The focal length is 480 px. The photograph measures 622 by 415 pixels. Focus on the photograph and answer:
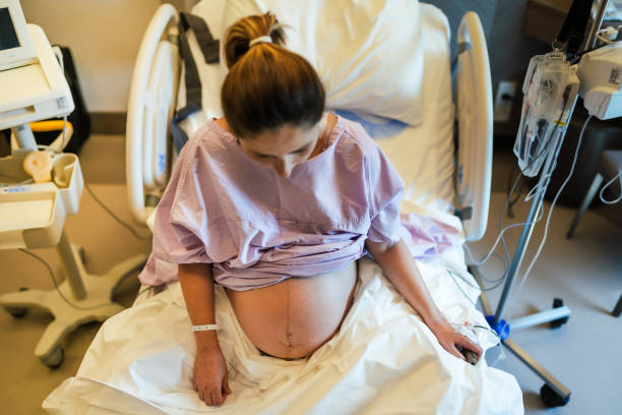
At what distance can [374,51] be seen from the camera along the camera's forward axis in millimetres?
1644

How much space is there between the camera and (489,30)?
214 cm

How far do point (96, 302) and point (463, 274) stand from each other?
131cm

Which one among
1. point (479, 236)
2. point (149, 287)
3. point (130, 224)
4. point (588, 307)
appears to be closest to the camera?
point (149, 287)

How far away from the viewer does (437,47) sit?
1809mm

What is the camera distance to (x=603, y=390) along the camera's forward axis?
1638 mm

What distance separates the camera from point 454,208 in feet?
5.43

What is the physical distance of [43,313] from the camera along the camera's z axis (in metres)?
1.86

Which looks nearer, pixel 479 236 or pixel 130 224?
pixel 479 236

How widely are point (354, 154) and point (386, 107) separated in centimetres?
69

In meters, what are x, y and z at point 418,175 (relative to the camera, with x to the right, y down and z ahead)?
(0.37, -0.11, 1.66)

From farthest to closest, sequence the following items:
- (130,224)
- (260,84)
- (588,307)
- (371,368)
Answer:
(130,224)
(588,307)
(371,368)
(260,84)

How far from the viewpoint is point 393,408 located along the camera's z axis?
977 millimetres

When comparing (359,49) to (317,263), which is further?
(359,49)

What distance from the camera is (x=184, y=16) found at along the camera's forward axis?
5.76 ft

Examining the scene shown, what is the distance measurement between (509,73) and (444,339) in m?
1.87

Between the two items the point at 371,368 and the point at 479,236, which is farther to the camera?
the point at 479,236

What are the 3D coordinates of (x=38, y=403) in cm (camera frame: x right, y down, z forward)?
(-87, 63, 155)

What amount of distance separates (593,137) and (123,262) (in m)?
2.12

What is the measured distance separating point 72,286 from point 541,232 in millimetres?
2011

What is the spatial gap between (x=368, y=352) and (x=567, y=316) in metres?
1.18

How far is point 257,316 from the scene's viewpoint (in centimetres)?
114

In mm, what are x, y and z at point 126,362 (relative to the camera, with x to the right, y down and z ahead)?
(-395, 332, 1036)
